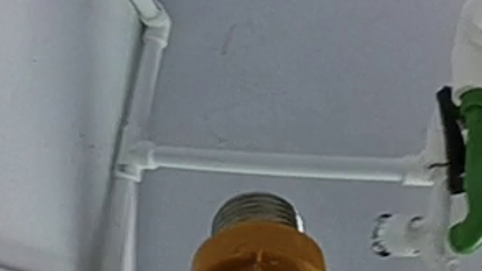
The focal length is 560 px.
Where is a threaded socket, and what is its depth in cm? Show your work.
Position in the image: (257, 206)
Edge pixels: (215, 214), (294, 211)
Span in the image = √((294 - 215)² + (214 - 211)²) = 79 px
True span ≈ 1.7 cm
Depth = focal length × true span / span in the image = 560 × 1.7 / 79 = 12.1 cm
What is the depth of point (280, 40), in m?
0.763
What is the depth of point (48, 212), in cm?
51.7
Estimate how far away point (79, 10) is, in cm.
57.7
